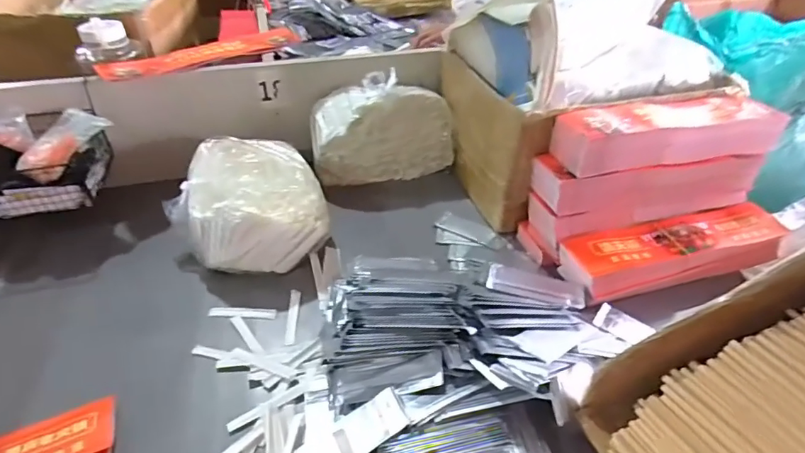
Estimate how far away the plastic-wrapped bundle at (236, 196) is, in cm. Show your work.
Edges: (164, 206), (328, 206)
Actual size ≈ 25.6 cm
Size in the image = 328 - 164 = 164 px
Focal length ≈ 480 px
Depth = focal length · actual size / size in the image = 480 · 25.6 / 164 = 74.9 cm
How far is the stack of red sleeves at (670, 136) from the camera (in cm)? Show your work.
Edges: (548, 148), (789, 117)
Actual size ≈ 34.8 cm
Size in the image = √((789 - 548)² + (148 - 117)²) = 243 px
Depth = focal length · actual size / size in the image = 480 · 34.8 / 243 = 68.7 cm
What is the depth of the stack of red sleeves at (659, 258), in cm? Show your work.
Edges: (560, 273), (783, 226)
Actual size ≈ 33.2 cm
Size in the image = √((783 - 560)² + (273 - 226)²) = 228 px
Depth = focal length · actual size / size in the image = 480 · 33.2 / 228 = 69.9 cm
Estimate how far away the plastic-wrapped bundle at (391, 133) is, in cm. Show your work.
Edges: (310, 126), (452, 126)
Actual size ≈ 26.1 cm
Size in the image = 452 - 310 = 142 px
Depth = focal length · actual size / size in the image = 480 · 26.1 / 142 = 88.2 cm
